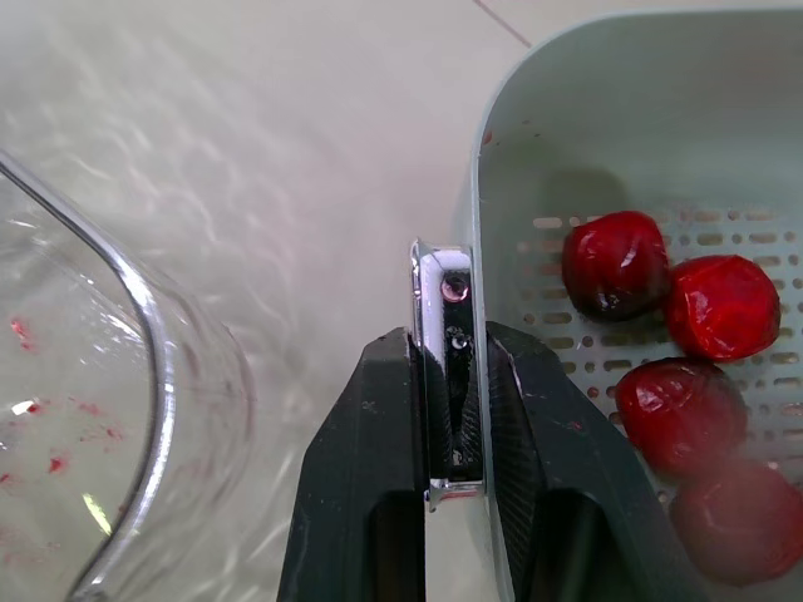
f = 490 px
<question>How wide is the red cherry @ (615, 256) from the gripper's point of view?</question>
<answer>26 mm.</answer>
